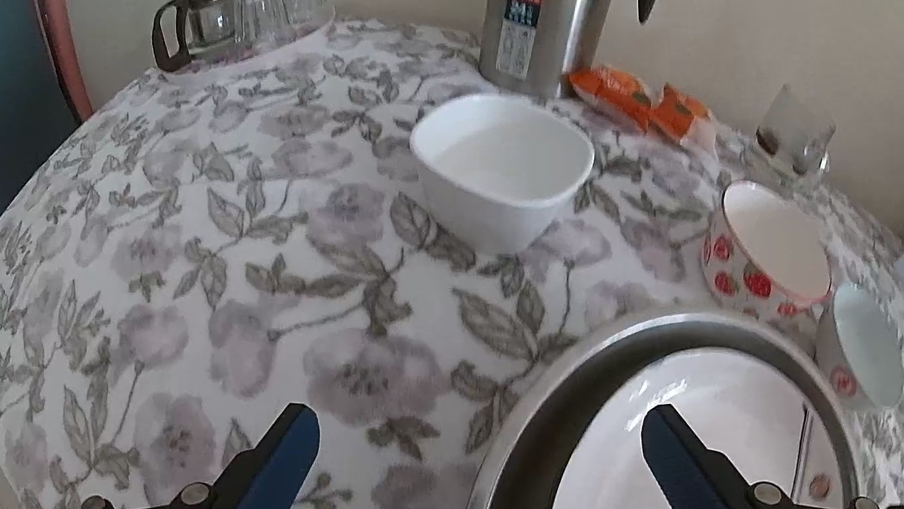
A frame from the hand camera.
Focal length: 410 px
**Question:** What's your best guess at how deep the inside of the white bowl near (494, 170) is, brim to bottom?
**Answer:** 6 cm

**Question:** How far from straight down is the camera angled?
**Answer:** 38°

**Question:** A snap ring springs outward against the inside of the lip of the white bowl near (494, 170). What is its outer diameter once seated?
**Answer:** 11 cm

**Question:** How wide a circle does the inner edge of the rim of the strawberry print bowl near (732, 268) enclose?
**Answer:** 11 cm

